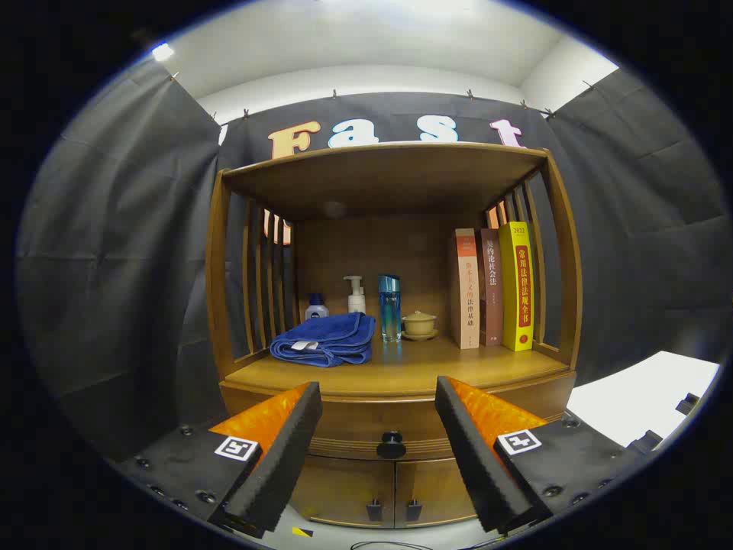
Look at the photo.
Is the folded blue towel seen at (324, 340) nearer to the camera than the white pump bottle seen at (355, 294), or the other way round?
folded blue towel
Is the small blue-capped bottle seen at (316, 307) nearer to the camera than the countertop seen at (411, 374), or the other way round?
countertop
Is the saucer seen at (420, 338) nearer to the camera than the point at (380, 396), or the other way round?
point at (380, 396)
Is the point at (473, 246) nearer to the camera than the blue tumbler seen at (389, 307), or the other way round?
point at (473, 246)
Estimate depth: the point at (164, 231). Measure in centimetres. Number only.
80
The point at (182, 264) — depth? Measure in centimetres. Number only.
89
